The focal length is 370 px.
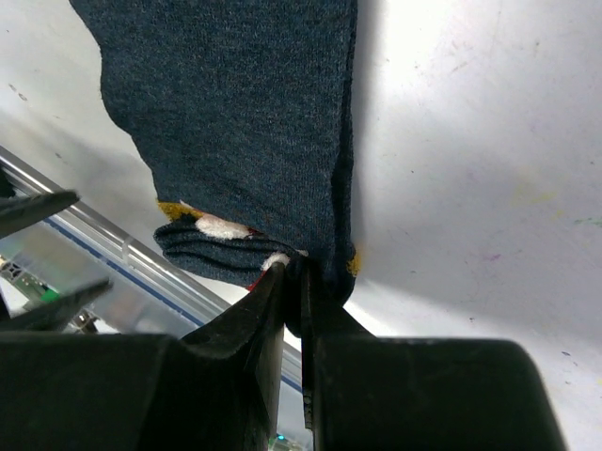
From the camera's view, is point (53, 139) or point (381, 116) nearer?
point (381, 116)

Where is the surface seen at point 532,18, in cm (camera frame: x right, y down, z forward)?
(3.7, -3.4, 6.1)

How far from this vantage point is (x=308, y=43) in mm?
77

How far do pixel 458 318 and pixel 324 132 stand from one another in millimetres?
92

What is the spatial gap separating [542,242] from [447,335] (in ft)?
0.234

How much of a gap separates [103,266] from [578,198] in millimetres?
339

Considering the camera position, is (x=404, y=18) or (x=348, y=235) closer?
(x=404, y=18)

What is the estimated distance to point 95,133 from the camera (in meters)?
0.163

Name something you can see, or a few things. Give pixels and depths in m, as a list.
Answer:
- socks [236, 123]: 0.101 m

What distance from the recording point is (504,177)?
8.5cm

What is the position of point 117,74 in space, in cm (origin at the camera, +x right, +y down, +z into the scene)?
(-5.5, -4.3, 10.6)

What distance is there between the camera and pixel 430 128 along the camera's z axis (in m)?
0.085

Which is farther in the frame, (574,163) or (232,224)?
(232,224)

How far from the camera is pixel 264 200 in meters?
0.118

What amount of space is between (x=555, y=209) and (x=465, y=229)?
23mm

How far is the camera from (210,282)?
0.794 feet

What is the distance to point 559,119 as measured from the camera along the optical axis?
0.231 ft

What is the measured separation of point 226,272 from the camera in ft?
0.509
